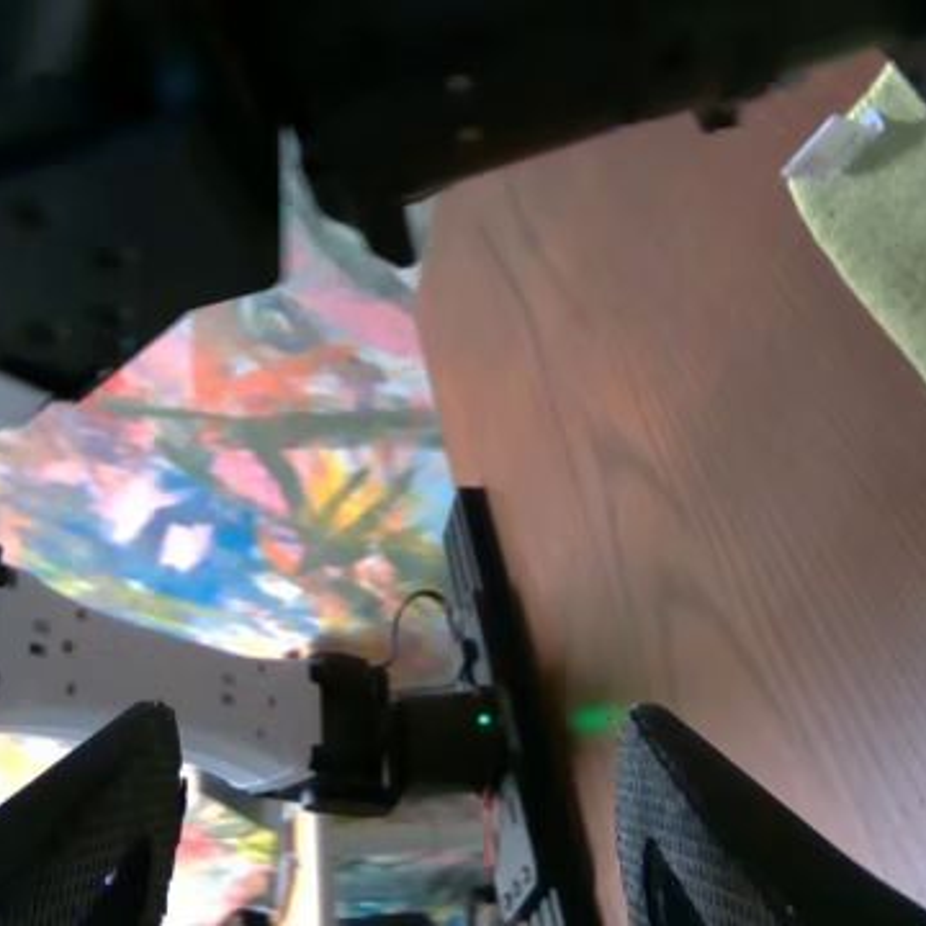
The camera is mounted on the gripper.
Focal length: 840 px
1. I need to center on the small white tag. Shift left or right?
1: left
2: right
2
2. Give the depth of the small white tag relative to the camera.
1: 265 millimeters
2: 407 millimeters
1
